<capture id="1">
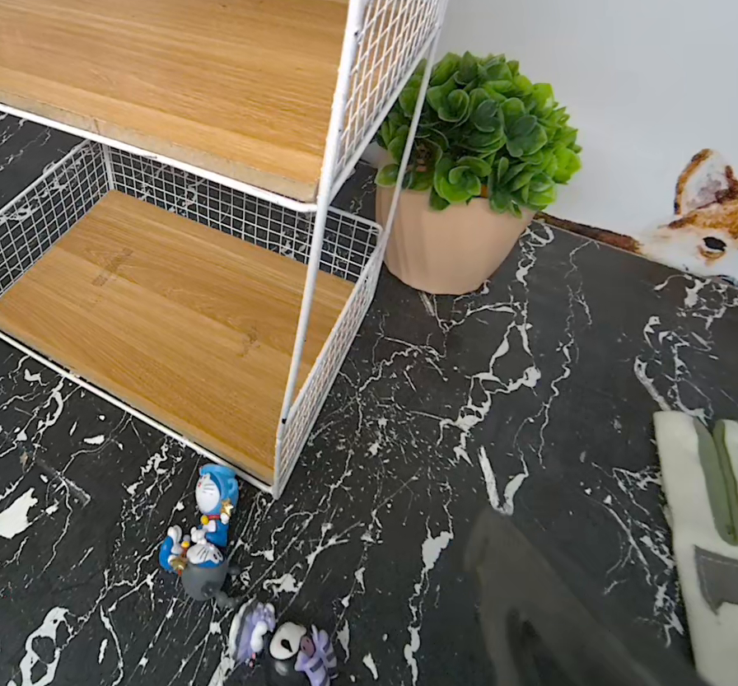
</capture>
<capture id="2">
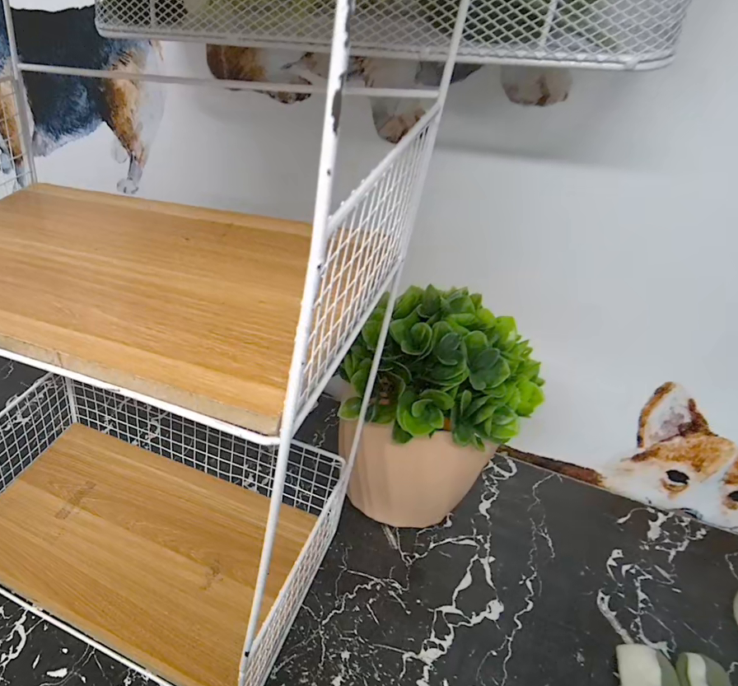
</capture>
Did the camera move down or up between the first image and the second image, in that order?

up

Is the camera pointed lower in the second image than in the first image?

no

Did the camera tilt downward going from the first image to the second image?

no

